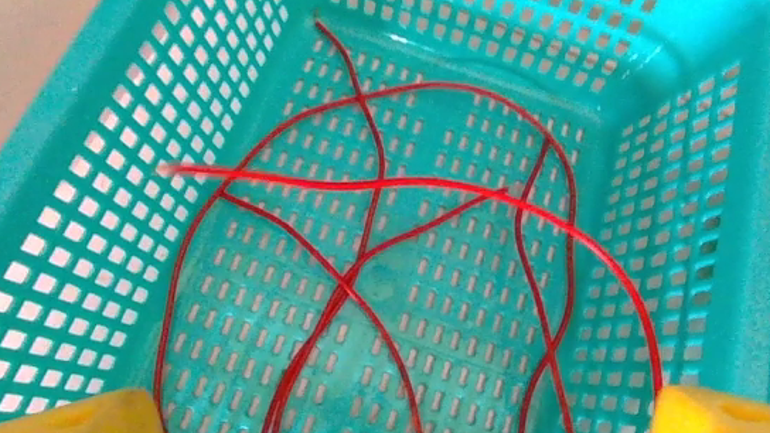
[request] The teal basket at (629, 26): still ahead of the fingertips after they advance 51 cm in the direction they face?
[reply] No.
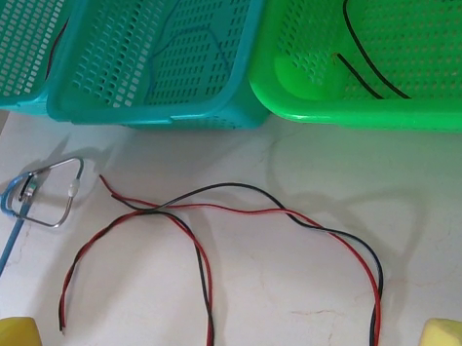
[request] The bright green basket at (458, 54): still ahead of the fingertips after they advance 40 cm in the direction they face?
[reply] No.
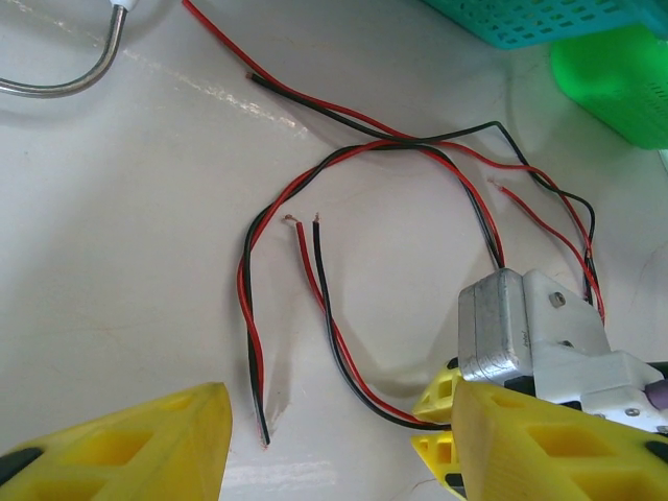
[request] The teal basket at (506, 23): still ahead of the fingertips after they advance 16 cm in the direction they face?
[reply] Yes.
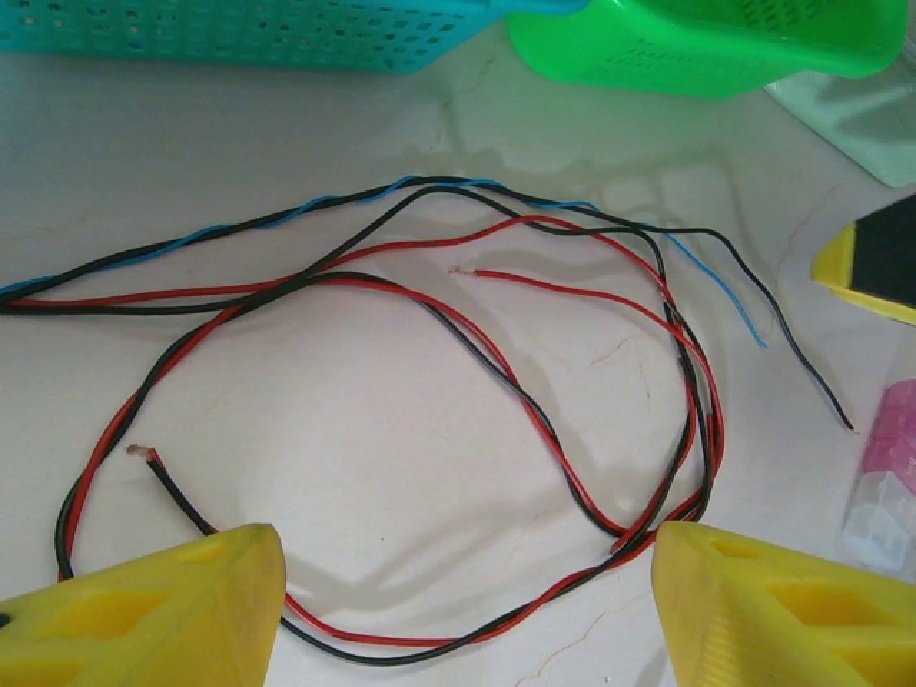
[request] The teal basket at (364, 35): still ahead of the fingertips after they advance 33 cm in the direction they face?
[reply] No.
